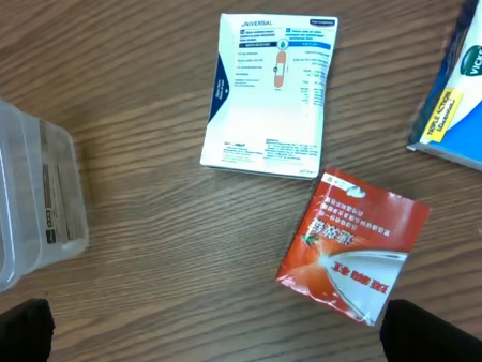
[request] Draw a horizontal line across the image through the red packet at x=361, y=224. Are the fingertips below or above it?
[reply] below
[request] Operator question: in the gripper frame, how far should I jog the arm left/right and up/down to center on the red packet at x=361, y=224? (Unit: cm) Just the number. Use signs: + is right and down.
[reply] 9.7, 4.3
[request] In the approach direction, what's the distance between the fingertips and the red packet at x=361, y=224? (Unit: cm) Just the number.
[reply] 12.7
